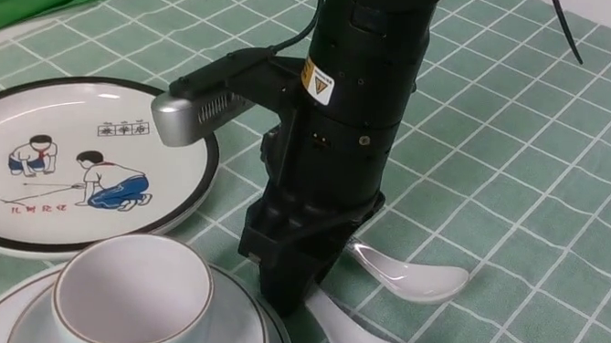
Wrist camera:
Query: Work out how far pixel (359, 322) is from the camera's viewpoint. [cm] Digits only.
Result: 50.7
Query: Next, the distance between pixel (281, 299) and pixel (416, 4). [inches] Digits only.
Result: 7.8
